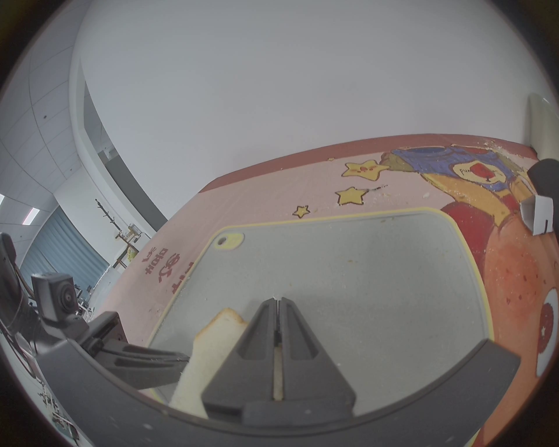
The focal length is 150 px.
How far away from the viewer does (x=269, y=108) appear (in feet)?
1.025

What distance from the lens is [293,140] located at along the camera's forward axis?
351mm

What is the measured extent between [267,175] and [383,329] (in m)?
0.317

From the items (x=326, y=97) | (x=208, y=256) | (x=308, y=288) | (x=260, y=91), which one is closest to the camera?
(x=308, y=288)

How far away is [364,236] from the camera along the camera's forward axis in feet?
0.365

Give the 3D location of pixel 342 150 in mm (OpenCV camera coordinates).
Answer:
(127, -146, 271)

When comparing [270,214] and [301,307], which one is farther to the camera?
[270,214]

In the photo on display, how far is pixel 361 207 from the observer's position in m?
0.139

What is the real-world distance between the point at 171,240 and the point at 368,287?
334 millimetres

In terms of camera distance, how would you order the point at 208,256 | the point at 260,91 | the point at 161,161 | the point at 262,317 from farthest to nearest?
the point at 161,161 > the point at 260,91 > the point at 208,256 > the point at 262,317

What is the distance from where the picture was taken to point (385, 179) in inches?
6.19

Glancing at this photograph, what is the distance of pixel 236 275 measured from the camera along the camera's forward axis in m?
0.133

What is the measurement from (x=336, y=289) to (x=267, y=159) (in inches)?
15.78

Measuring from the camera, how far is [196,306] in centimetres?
12.0

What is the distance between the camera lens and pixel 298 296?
0.097m

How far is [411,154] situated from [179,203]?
102.5 centimetres

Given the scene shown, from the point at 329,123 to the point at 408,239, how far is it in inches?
12.14

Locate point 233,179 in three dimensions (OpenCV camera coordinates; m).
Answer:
(-0.133, -0.128, 0.415)

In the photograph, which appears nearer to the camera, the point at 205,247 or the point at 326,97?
the point at 205,247

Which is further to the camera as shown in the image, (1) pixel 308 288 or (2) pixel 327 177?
(2) pixel 327 177

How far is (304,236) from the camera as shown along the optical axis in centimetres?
13.8

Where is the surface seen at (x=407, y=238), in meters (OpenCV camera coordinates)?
(0.096, 0.011, 0.092)

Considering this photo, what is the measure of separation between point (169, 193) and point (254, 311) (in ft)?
3.174
